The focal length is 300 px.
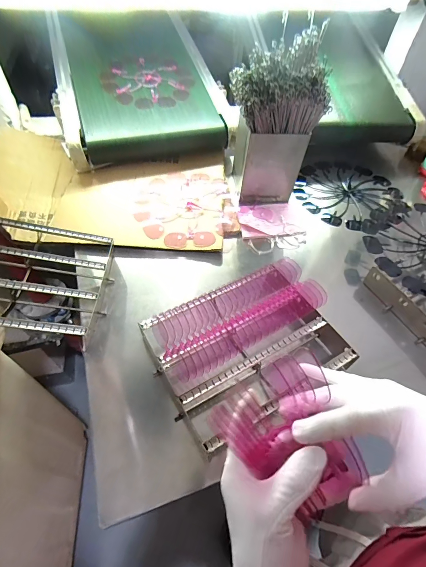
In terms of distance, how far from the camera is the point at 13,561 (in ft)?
1.990

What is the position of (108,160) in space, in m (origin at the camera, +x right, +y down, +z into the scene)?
(-0.296, -0.349, 0.857)

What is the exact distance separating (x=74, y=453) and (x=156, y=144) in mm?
952

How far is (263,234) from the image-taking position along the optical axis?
774mm

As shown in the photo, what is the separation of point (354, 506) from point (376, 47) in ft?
4.432

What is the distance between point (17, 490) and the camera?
25.35 inches

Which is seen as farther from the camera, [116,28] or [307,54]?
[116,28]

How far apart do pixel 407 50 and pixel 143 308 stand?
129.8 cm

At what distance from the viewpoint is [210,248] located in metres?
0.728

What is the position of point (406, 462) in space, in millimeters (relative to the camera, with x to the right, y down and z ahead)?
(156, 145, 245)

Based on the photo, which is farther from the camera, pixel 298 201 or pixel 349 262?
pixel 298 201

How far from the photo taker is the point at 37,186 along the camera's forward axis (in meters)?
0.799

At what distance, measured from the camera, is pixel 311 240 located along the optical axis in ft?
2.583

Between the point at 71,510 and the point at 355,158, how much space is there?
4.579 ft

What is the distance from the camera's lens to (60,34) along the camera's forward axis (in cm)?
92.4

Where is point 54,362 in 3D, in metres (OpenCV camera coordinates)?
(-0.588, 0.292, 1.121)

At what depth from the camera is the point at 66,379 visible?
1.289m

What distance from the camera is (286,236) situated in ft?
2.553

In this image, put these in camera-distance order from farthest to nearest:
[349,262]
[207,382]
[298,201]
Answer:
[298,201]
[349,262]
[207,382]

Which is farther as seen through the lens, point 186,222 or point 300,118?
point 186,222

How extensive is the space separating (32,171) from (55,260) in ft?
1.224

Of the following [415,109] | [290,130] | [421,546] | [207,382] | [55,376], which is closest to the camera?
[421,546]

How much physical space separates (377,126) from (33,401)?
1260 millimetres
